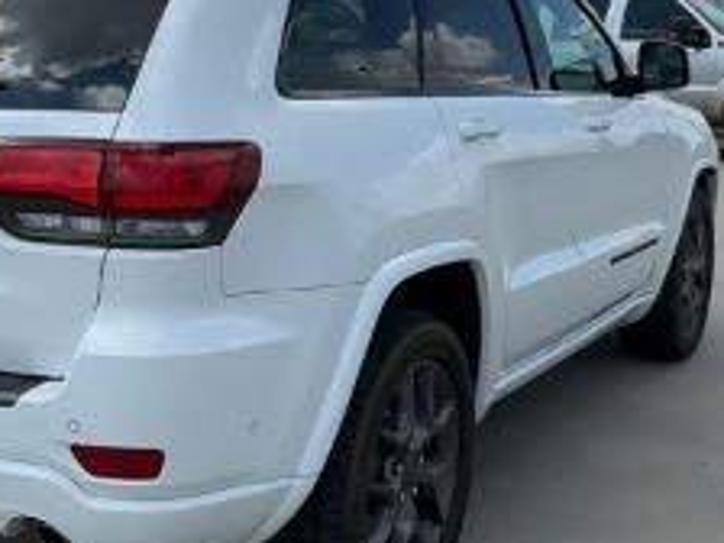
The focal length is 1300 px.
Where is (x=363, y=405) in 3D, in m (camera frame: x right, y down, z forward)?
(0.00, 0.31, 3.06)

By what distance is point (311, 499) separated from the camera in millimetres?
3049

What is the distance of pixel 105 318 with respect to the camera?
2549 mm

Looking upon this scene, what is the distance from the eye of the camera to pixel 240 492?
2709 millimetres

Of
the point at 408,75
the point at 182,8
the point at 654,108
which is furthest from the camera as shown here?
the point at 654,108

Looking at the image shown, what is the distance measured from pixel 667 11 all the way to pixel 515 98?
38.1ft

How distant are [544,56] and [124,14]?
1925mm

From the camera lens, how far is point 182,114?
257 centimetres

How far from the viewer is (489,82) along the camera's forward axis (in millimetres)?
3856

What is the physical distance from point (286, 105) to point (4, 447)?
942 mm

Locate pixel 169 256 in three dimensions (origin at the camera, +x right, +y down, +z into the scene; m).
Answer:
(-0.38, -0.03, 2.53)

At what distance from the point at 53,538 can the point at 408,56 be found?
5.11 ft

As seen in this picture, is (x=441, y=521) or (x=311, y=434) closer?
(x=311, y=434)

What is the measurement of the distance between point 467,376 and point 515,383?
50cm

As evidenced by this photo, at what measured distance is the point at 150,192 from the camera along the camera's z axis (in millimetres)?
2515

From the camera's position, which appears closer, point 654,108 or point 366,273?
point 366,273

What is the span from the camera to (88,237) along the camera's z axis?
100 inches

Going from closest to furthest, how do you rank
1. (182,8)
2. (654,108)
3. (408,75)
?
1. (182,8)
2. (408,75)
3. (654,108)

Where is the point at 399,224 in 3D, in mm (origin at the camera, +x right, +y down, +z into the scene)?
(84, -111, 3093)

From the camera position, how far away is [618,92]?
483cm

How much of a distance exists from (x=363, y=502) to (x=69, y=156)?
1.12 metres

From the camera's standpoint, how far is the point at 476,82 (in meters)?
3.77
